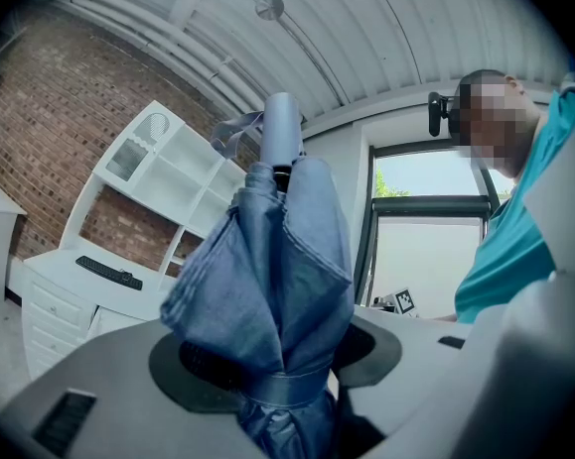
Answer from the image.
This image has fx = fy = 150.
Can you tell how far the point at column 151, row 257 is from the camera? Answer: The point at column 151, row 257 has a depth from the camera of 92.8 cm.
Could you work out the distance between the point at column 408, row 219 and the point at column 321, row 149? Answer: The straight-line distance between the point at column 408, row 219 and the point at column 321, row 149 is 104.3 cm.
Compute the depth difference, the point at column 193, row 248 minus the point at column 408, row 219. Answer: The additional distance from the camera to the point at column 193, row 248, beyond the point at column 408, row 219, is 25.5 cm.
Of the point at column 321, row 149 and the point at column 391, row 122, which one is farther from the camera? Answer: Ranking the point at column 391, row 122 and the point at column 321, row 149 by depth, the farther comes out as the point at column 321, row 149.
